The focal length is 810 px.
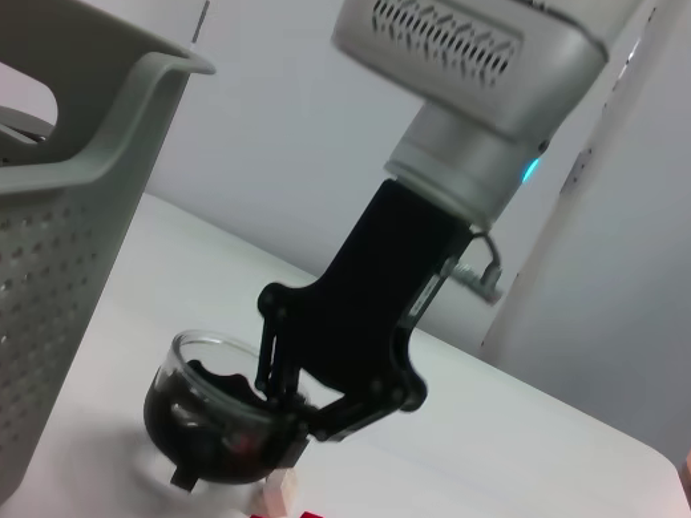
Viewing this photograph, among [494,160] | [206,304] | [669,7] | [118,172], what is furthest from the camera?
[669,7]

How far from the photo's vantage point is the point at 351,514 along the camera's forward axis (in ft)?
1.414

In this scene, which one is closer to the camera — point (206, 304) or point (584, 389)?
point (206, 304)

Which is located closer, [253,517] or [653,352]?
[253,517]

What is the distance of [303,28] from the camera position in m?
0.800

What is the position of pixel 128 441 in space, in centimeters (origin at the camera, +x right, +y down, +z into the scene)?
(-10.9, 9.2, 40.6)

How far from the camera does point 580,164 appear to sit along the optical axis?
78.8 centimetres

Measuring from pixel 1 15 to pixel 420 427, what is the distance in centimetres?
38.5

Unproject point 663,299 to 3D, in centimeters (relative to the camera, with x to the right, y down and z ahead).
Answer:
(30.8, 3.9, 80.4)

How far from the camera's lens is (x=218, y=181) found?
84.8 cm

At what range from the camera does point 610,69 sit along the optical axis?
764 millimetres

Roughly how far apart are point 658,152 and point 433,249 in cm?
51.2

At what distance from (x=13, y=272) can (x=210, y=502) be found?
0.637 feet

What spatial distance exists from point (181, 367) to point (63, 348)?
3.10 inches

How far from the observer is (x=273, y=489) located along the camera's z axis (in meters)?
0.401

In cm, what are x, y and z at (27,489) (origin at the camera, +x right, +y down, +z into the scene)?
(-13.4, 9.7, 34.0)

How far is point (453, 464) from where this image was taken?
0.546 m

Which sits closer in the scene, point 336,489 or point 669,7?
point 336,489

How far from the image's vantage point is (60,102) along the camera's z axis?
33.5cm

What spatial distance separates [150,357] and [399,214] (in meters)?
0.230

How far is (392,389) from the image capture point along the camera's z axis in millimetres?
352

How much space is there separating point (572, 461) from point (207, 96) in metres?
0.492

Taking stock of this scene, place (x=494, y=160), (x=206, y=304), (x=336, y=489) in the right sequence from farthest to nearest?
(x=206, y=304) > (x=336, y=489) > (x=494, y=160)
